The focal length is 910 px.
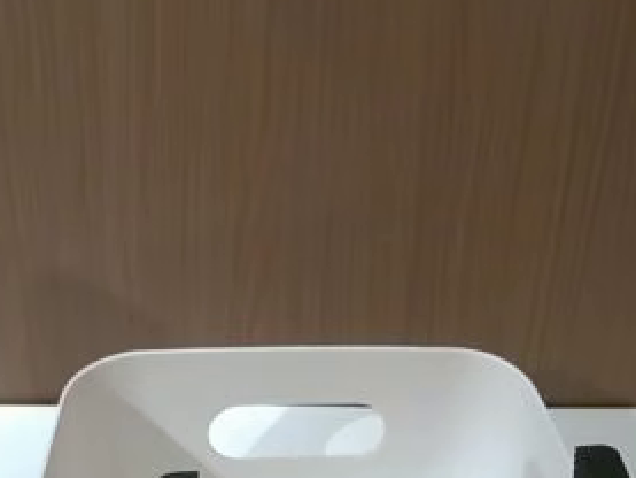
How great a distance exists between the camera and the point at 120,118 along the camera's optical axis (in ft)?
1.485

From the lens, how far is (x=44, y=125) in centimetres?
45.3

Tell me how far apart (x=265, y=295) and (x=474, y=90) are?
0.162 meters

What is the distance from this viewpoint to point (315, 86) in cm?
44.8

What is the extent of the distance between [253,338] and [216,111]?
0.141m

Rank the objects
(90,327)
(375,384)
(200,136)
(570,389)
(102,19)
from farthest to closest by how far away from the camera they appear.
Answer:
1. (570,389)
2. (90,327)
3. (200,136)
4. (102,19)
5. (375,384)

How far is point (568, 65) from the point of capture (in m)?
0.446

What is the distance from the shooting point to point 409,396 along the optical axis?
0.406 m

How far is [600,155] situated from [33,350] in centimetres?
33.1

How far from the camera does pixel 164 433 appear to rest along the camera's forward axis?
401mm

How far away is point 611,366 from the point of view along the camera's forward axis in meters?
0.544

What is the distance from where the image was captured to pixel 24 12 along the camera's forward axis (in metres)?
0.425

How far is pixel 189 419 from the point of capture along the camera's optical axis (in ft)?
1.314

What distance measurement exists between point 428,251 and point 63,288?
0.200 m

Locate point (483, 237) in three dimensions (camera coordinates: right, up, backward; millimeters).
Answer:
(91, 1, -495)

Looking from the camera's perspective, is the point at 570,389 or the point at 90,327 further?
the point at 570,389

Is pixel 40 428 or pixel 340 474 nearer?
pixel 340 474

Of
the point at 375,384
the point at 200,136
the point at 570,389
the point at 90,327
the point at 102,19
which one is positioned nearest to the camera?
the point at 375,384

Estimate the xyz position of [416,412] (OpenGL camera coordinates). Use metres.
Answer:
(0.045, -0.078, -0.410)

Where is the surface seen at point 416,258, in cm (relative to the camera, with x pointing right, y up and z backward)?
(5.5, -1.1, -50.0)

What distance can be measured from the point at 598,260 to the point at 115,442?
0.279 meters

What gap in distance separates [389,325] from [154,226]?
14.4 centimetres

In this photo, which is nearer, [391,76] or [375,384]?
[375,384]
